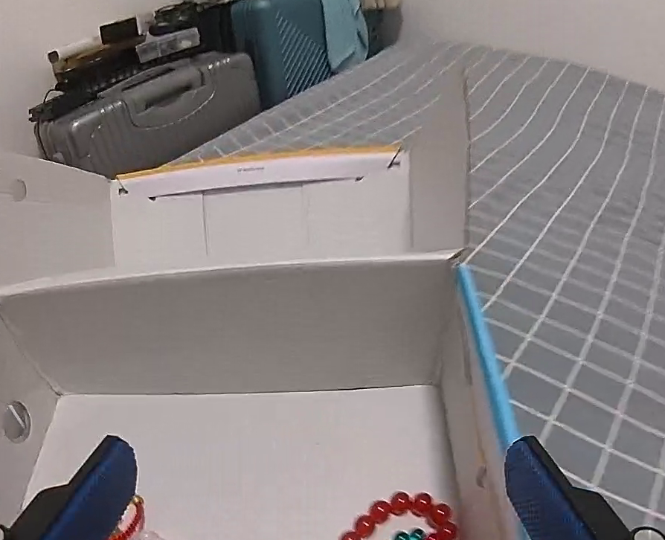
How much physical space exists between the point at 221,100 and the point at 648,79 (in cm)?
97.6

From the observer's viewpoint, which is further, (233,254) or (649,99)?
(649,99)

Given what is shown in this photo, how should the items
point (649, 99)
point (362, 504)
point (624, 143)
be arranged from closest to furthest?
point (362, 504)
point (624, 143)
point (649, 99)

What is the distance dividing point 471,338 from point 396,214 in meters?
0.275

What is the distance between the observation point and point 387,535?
0.797 ft

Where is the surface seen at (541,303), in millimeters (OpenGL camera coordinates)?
(199, -29, -404)

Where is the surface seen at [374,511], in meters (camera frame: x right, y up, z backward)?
(0.026, -0.146, -0.250)

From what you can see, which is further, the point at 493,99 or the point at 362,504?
the point at 493,99

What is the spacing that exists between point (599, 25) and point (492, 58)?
0.291m

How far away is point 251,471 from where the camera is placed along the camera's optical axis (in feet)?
0.938

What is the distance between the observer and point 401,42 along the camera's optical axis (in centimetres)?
118.6

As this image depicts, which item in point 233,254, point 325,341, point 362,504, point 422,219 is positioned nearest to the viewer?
point 362,504

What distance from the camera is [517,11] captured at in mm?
959

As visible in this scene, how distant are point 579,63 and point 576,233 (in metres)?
0.707

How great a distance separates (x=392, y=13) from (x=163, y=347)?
122.7 cm

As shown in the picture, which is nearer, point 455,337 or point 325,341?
point 455,337

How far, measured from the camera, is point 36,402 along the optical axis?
1.007 ft

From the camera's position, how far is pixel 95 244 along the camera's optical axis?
0.452 meters

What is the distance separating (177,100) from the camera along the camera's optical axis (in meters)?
0.805

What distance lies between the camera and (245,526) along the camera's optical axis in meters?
0.253

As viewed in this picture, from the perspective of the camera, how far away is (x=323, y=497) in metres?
0.268

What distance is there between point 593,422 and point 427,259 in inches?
7.38

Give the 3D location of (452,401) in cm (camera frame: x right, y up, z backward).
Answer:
(7.9, -8.4, -28.2)
